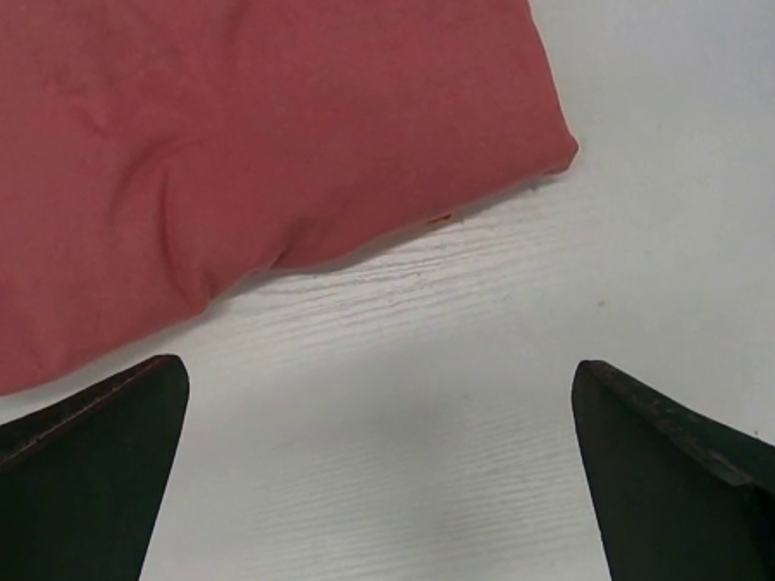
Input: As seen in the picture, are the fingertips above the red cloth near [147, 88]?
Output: no
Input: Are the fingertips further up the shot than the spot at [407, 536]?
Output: yes
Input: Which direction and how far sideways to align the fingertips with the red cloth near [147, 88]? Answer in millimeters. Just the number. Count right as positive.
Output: -102
